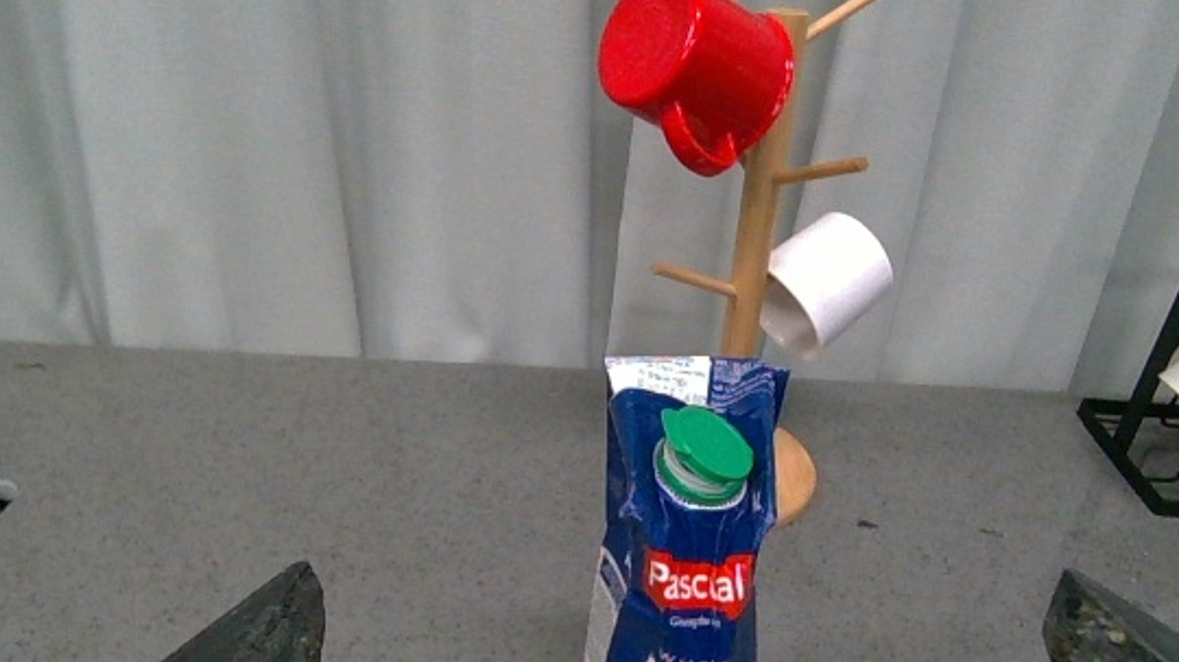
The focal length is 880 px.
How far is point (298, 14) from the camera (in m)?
0.57
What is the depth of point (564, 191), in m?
0.63
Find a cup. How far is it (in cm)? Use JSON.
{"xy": [699, 64], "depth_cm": 38.7}
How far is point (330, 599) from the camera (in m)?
0.48
